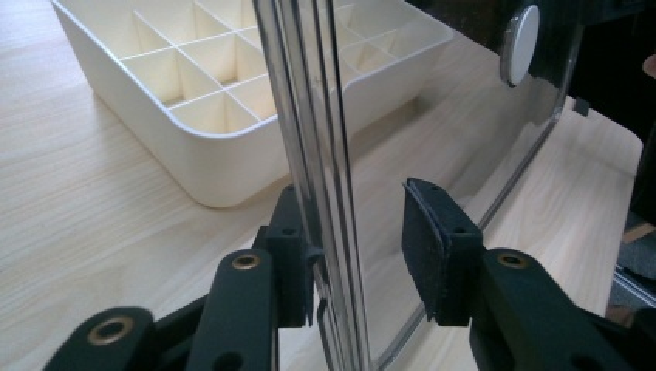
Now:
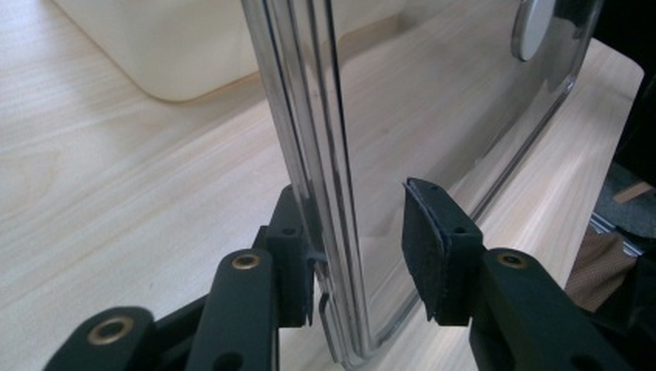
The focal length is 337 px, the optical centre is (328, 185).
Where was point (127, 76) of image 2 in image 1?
[178, 182]
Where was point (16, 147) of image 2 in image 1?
[86, 264]
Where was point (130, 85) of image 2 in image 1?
[181, 192]
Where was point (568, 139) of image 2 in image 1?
[578, 223]
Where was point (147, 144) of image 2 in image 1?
[199, 253]
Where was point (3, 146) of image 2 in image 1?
[76, 263]
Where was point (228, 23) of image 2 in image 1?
[275, 146]
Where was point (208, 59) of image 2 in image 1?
[254, 174]
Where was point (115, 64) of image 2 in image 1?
[166, 170]
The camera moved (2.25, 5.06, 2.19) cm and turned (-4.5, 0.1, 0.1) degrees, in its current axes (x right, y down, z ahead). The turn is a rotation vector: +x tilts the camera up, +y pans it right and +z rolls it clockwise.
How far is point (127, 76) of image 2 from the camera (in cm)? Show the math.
Same point in image 1: (178, 182)
Lens distortion: small
With the camera's turn undone = (178, 182) rotated by (4.5, -0.1, -0.1) degrees = (177, 156)
Parallax in y = 156 - 76 = 80 px
Pixels from centre = 156 - 185 = -29 px
Depth = (focal length * move down - pixels from centre * move ahead) / parallax = (337 * 5.06 - (-29) * 2.19) / 80 = (1705.22 - (-63.51)) / 80 = 1768.73 / 80 = 22.1 cm
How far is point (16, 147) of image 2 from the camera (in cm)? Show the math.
Same point in image 1: (86, 264)
Lens distortion: small
With the camera's turn undone = (86, 264) rotated by (4.5, -0.1, -0.1) degrees = (89, 237)
Parallax in y = 237 - 147 = 90 px
Pixels from centre = 237 - 185 = 52 px
Depth = (focal length * move down - pixels from centre * move ahead) / parallax = (337 * 5.06 - 52 * 2.19) / 90 = (1705.22 - 113.88) / 90 = 1591.34 / 90 = 17.7 cm
